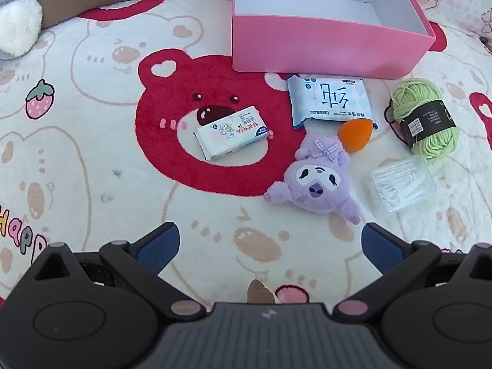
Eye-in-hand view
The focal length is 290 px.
**If the photo is trimmed a little at a time from the top, which of the green yarn ball or the purple plush toy gets cut off first?
[A] the green yarn ball
[B] the purple plush toy**
A

**Cropping away the lower part of the picture bit by bit, which of the green yarn ball or the purple plush toy is the last to remain?
[A] the green yarn ball
[B] the purple plush toy**
A

**Which should a helper touch first if told to work through the objects from left to right in this photo, the purple plush toy or the green yarn ball?
[A] the green yarn ball
[B] the purple plush toy**
B

**To put the green yarn ball on the opposite side of the purple plush toy in the camera's view, should it be moved left or right?
[A] right
[B] left**
B

